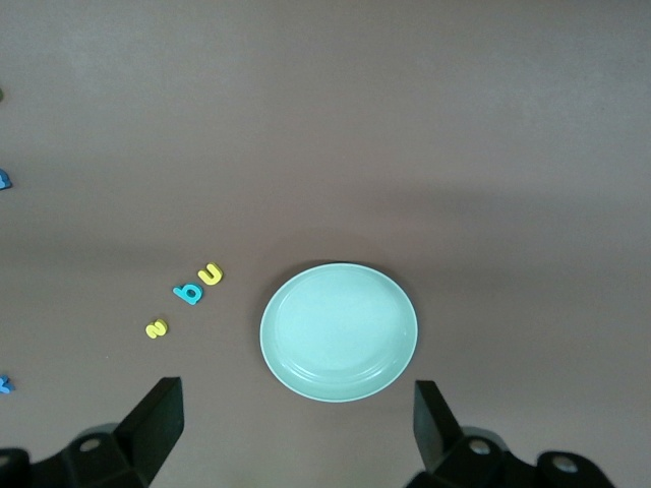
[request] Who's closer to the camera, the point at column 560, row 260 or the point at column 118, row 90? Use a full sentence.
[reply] In the comparison between the point at column 560, row 260 and the point at column 118, row 90, the closer to the camera is the point at column 118, row 90.
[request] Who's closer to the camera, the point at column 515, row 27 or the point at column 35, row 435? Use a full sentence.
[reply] In the comparison between the point at column 515, row 27 and the point at column 35, row 435, the closer to the camera is the point at column 515, row 27.
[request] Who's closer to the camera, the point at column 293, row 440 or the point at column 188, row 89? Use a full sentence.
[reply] In the comparison between the point at column 293, row 440 and the point at column 188, row 89, the closer to the camera is the point at column 188, row 89.
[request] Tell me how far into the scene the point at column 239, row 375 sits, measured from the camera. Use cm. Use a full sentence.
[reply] Seen from the camera, the point at column 239, row 375 lies at a depth of 53.8 cm.
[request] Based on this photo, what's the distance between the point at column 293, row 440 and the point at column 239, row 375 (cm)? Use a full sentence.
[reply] A straight line from the point at column 293, row 440 to the point at column 239, row 375 would be 13.6 cm long.
